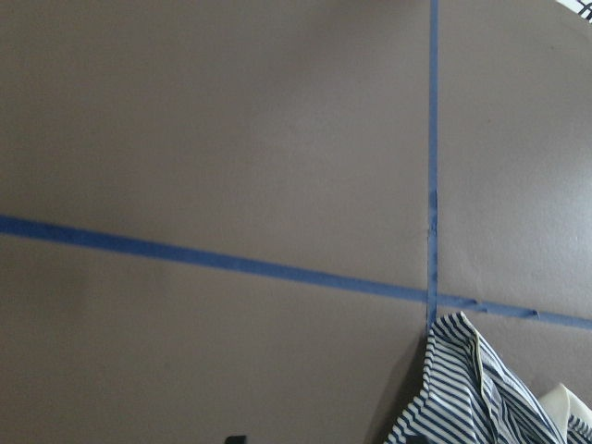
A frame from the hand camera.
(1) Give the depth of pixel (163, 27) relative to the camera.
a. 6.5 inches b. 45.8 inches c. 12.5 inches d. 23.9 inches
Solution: c
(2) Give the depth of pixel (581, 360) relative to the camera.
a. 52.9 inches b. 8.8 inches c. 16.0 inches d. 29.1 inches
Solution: c
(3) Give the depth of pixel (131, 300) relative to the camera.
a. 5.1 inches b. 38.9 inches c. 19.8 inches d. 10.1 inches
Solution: d
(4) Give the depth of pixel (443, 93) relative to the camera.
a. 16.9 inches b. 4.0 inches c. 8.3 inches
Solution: a
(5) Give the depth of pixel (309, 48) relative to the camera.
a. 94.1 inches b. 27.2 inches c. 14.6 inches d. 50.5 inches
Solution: c
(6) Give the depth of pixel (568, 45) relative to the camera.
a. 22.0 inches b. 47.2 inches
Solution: a
